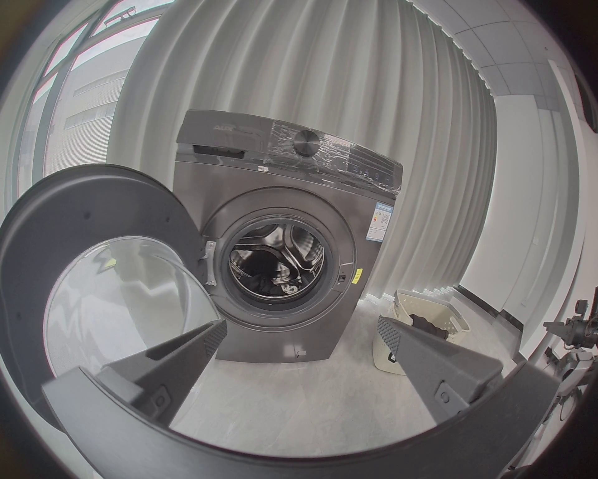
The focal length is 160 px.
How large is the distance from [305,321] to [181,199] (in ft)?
1.694

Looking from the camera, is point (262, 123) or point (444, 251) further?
point (444, 251)

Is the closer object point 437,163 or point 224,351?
point 224,351

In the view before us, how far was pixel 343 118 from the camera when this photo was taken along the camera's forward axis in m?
0.709

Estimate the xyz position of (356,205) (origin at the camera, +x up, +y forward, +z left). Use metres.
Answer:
(0.086, 0.400, -0.150)

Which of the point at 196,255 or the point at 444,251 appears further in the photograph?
the point at 444,251

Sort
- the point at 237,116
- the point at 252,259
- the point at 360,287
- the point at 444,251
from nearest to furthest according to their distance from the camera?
the point at 237,116 < the point at 360,287 < the point at 252,259 < the point at 444,251

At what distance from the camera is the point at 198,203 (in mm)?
331

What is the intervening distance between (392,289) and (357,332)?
615mm

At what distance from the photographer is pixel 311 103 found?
0.666m

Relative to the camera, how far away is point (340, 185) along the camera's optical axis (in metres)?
0.372

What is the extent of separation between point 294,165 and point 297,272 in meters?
0.565

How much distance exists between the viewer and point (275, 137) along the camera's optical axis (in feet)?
1.020

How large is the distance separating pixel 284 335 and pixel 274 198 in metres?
0.456

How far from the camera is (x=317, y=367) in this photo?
59.5 centimetres

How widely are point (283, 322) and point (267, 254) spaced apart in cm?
32.0

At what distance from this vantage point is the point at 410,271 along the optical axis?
1232 mm

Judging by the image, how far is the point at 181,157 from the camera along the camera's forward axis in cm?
28.6

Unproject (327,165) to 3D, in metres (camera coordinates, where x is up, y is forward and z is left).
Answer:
(0.167, 0.343, -0.065)

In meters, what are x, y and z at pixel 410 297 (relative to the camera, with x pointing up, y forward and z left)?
(-0.301, 0.702, -0.574)

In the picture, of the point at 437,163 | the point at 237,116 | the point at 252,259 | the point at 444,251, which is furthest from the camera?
the point at 444,251

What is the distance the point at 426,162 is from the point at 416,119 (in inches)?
11.44

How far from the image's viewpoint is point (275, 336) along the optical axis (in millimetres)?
512
